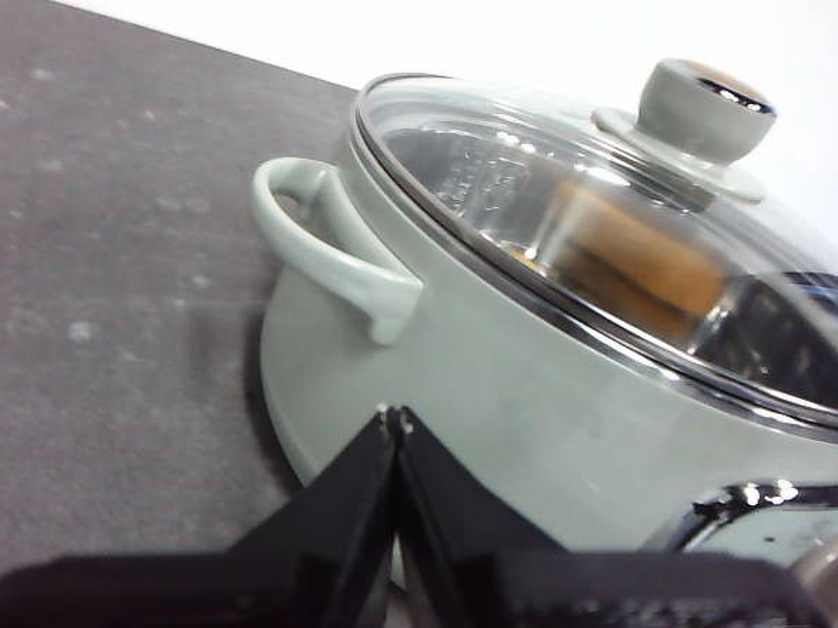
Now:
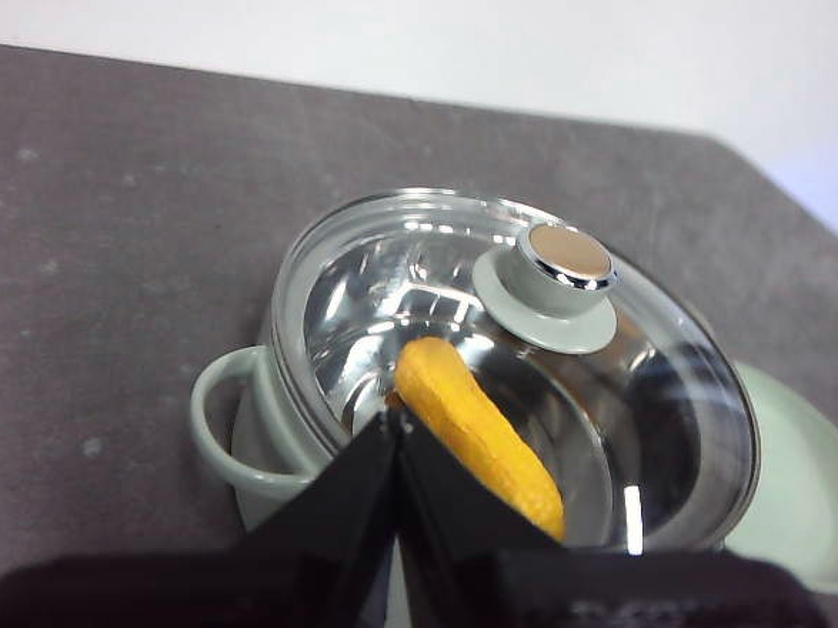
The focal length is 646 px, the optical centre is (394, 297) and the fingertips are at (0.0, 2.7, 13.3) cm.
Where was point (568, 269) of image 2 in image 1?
[728, 87]
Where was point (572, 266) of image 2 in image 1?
[730, 87]
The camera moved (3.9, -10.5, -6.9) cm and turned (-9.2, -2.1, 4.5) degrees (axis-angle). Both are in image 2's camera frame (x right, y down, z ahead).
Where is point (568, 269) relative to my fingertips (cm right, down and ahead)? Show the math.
Match in image 1: (728, 87)
Lens distortion: small
Corrected for the turn = (728, 87) rotated by (9.2, 2.1, -4.5) degrees = (761, -71)
Shift in y = -71 − 269 = -340 px
Pixels from centre = -71 − 297 = -368 px
Depth = (focal length × move down − pixels from centre × move ahead) ÷ shift = (646 × (-10.5) − (-368) × (-6.9)) ÷ (-340) = (-6783 − 2539.2) ÷ (-340) = -9322.2 ÷ (-340) = 27.4 cm
Right of the camera = (x − centre x) × depth ÷ focal length = (568 − 394) × 27.4 ÷ 646 = 7.4 cm
Down from the camera = (y − centre y) × depth ÷ focal length = (269 − 297) × 27.4 ÷ 646 = -1.2 cm
Offset = (right, down, depth) − fingertips = (7.4, -1.2, 27.4) − (0.0, 2.7, 13.3) = (7.4, -3.9, 14.1) cm
Is that point where the fingertips would close? no
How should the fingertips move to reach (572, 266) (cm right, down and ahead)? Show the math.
Match in image 1: (730, 87)
Lens distortion: small
Corrected for the turn = (730, 87) rotated by (9.2, 2.1, -4.5) degrees = (763, -71)
Shift in y = -71 − 266 = -337 px
Pixels from centre = -71 − 297 = -368 px
Depth = (focal length × move down − pixels from centre × move ahead) ÷ shift = (646 × (-10.5) − (-368) × (-6.9)) ÷ (-337) = (-6783 − 2539.2) ÷ (-337) = -9322.2 ÷ (-337) = 27.7 cm
Right of the camera = (x − centre x) × depth ÷ focal length = (572 − 394) × 27.7 ÷ 646 = 7.6 cm
Down from the camera = (y − centre y) × depth ÷ focal length = (266 − 297) × 27.7 ÷ 646 = -1.3 cm
Offset = (right, down, depth) − fingertips = (7.6, -1.3, 27.7) − (0.0, 2.7, 13.3) = (7.6, -4.0, 14.4) cm
Is that point where the fingertips would close? no
